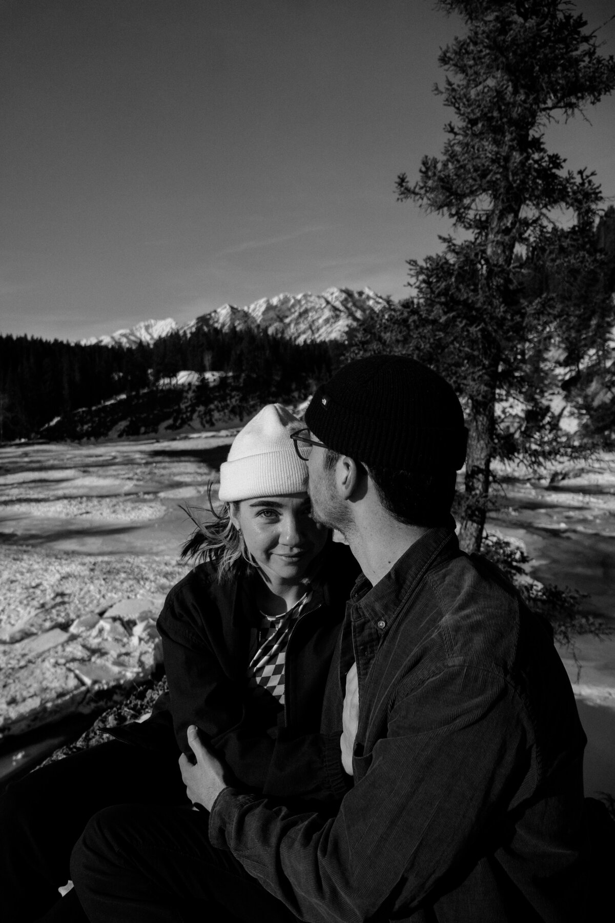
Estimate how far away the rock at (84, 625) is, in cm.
557.0
